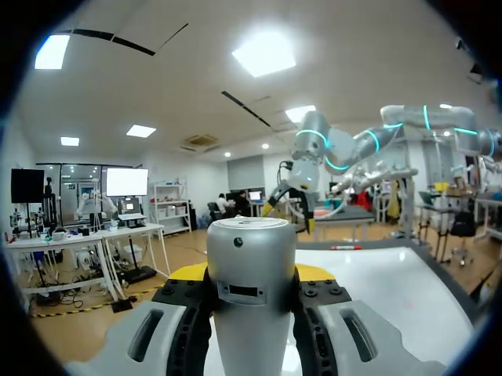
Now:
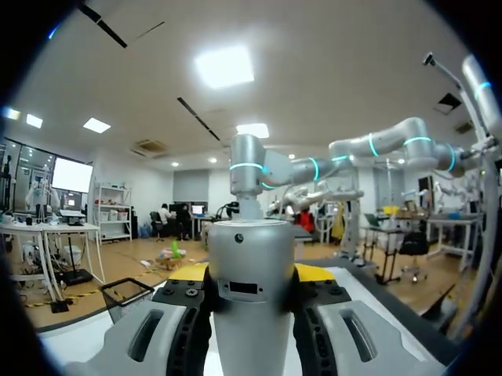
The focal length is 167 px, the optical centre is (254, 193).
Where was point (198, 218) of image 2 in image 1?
[257, 204]
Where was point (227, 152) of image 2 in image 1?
[280, 137]
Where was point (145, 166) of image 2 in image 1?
[197, 160]
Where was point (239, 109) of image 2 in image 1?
[286, 94]
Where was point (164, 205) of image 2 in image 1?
[221, 195]
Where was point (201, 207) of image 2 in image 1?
[258, 193]
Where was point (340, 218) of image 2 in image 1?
[396, 196]
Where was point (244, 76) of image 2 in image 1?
[285, 62]
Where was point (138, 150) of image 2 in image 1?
[188, 146]
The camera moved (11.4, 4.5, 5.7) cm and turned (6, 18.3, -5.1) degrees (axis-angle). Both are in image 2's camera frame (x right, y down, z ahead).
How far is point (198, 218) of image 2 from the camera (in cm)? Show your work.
In image 1: (257, 204)
Lens distortion: small
Without the rotation = (257, 204) rotated by (-6, -18.3, 5.1) degrees = (200, 221)
Shift in y = 221 - 218 = 3 px, too small to triangulate
Estimated depth ~ 523.9 cm
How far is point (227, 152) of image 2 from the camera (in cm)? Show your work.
In image 1: (280, 137)
Lens distortion: small
Without the rotation = (280, 137) rotated by (-6, -18.3, 5.1) degrees = (230, 156)
Shift in y = 156 - 152 = 4 px, too small to triangulate
Estimated depth ~ 443.0 cm
